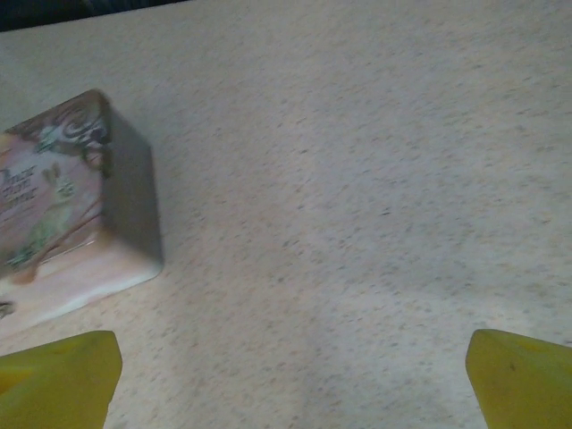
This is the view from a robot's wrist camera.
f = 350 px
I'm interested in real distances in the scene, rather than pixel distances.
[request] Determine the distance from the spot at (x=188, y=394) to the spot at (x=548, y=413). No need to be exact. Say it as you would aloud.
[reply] twenty-six centimetres
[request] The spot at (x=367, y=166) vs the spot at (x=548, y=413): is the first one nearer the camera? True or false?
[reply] false
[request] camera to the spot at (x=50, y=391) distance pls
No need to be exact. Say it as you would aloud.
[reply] seven centimetres
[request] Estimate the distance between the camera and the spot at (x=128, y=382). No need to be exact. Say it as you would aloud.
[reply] twenty-eight centimetres
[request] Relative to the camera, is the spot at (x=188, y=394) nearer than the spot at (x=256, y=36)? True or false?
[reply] true
